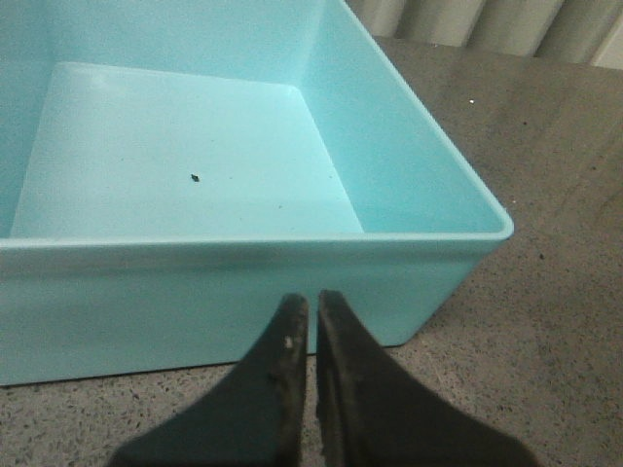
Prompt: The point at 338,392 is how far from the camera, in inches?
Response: About 2.8 inches

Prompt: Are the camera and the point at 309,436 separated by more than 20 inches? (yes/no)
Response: No

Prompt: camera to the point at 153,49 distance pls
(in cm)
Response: About 41.9 centimeters

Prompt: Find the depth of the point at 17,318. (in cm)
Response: About 17.6 centimeters

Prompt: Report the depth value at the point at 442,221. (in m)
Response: About 0.260 meters

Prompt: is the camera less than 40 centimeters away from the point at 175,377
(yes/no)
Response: Yes

